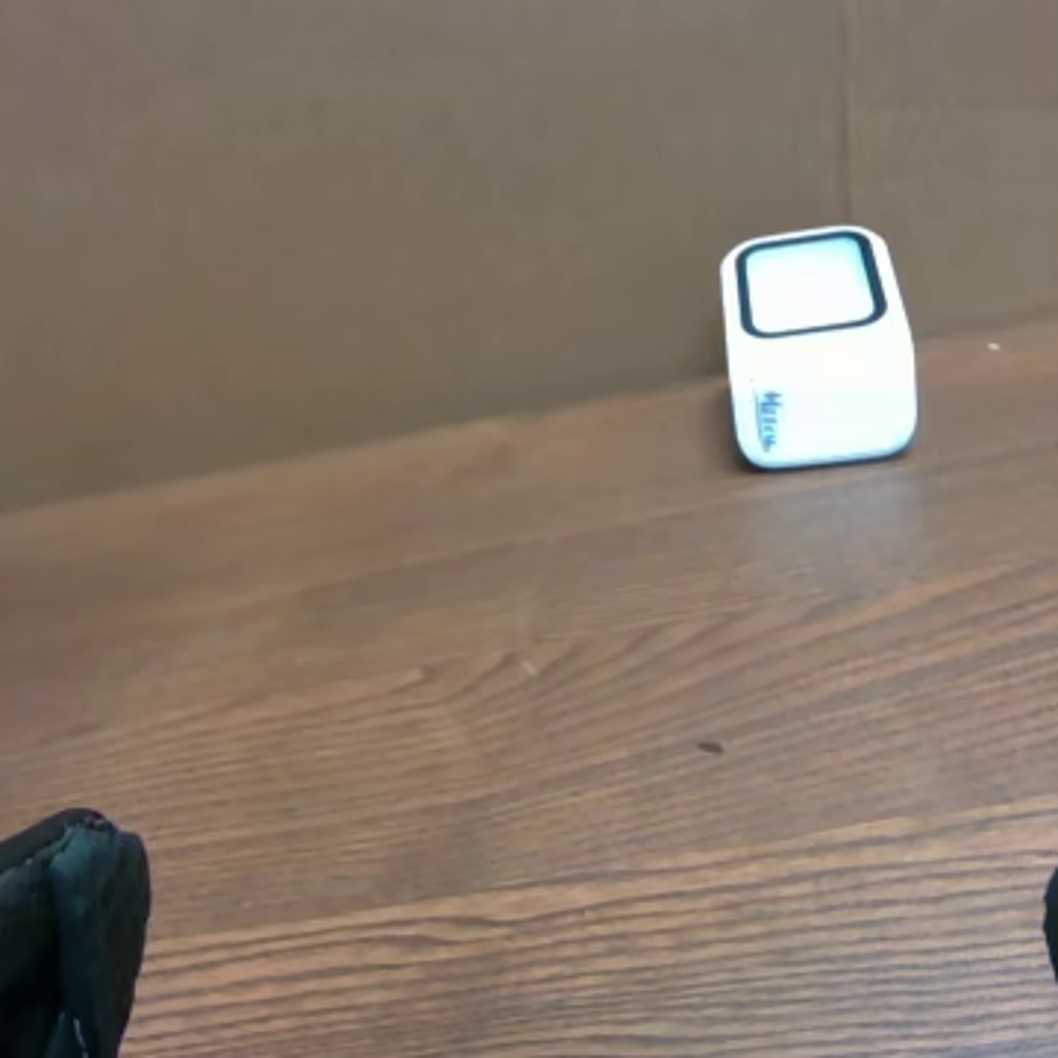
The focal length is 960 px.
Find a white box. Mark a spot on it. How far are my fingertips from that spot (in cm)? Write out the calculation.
Where the fingertips would meet: pixel (580, 869), depth: about 9.5 cm
White box: pixel (821, 351), depth: about 47.1 cm
Forward = object depth - fingertip depth = 47.1 - 9.5 = 37.6 cm
Right of the fingertips: about 11.5 cm
Down from the fingertips: about -12.3 cm
Straight-line distance = sqrt(forward^2 + right^2 + down^2) = sqrt(37.6^2 + 11.5^2 + (-12.3)^2) = 41.2 cm
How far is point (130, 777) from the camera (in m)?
0.39
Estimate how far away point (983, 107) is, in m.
0.55
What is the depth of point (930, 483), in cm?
46.5
